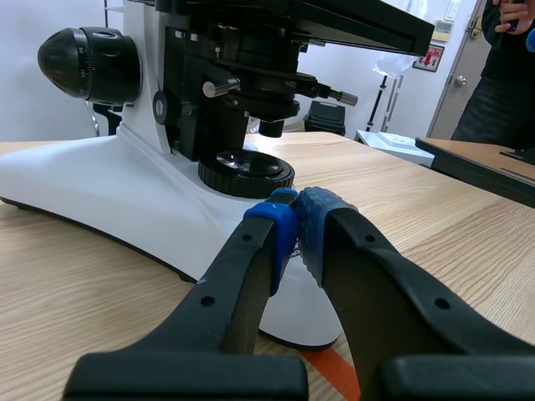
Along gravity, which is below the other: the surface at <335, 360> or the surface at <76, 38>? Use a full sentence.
Of the surface at <335, 360> and the surface at <76, 38>, the surface at <335, 360> is lower.
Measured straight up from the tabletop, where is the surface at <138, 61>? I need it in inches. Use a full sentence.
The surface at <138, 61> is 5.2 inches above the tabletop.
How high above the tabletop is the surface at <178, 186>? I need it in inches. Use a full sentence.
The surface at <178, 186> is 2.6 inches above the tabletop.
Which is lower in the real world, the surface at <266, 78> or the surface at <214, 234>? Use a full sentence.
Of the surface at <266, 78> and the surface at <214, 234>, the surface at <214, 234> is lower.
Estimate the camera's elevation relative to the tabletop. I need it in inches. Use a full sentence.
The lens's height over the tabletop is 6.1 inches.
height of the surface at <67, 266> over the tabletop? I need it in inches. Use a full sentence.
The surface at <67, 266> is 0.0 inches above the tabletop.
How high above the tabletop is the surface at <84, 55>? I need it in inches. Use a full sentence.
Relative to the tabletop, the height of the surface at <84, 55> is 5.2 inches.
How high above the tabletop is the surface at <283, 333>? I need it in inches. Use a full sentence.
Measured up from the tabletop, the surface at <283, 333> is at 0.8 inches.
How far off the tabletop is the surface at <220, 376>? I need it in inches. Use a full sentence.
Measured up from the tabletop, the surface at <220, 376> is at 4.4 inches.
